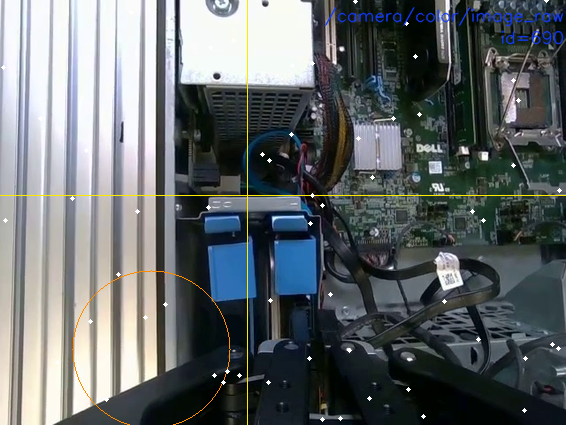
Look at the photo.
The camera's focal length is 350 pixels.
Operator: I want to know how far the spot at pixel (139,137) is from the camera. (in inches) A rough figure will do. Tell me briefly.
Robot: The depth is 12 inches.
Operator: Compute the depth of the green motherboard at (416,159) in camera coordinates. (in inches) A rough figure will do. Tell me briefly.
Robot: The depth is 13 inches.
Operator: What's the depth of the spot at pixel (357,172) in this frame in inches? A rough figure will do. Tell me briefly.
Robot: 12 inches.
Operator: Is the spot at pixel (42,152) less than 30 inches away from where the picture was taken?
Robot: Yes
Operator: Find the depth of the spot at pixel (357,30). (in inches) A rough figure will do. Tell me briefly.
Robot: Looks like 13 inches.
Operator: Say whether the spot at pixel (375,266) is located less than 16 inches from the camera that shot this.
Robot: Yes
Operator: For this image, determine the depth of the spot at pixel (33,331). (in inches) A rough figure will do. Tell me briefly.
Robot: I'd estimate 12 inches.
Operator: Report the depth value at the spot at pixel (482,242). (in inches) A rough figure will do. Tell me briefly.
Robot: Depth: 13 inches.
